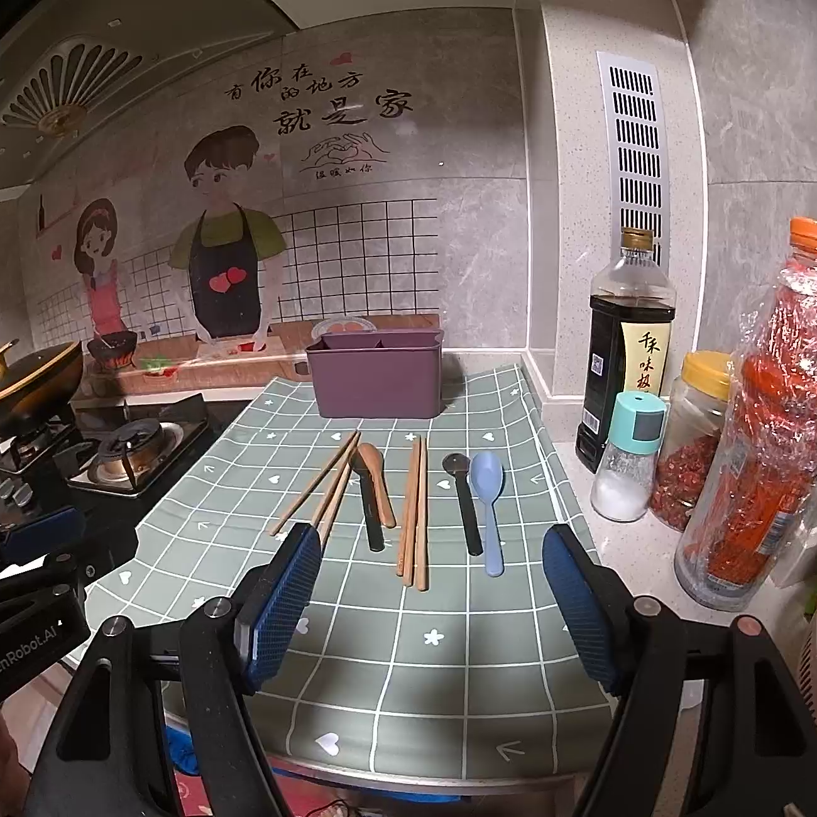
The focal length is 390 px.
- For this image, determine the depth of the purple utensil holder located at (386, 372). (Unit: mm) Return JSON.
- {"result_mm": 516}
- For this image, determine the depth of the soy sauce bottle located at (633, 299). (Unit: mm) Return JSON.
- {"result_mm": 319}
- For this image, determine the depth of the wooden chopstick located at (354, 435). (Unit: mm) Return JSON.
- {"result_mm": 502}
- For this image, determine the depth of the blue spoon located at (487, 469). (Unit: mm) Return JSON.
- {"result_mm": 399}
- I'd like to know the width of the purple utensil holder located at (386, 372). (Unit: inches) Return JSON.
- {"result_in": 7.2}
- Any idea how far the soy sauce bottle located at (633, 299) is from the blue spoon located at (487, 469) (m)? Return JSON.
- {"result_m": 0.228}
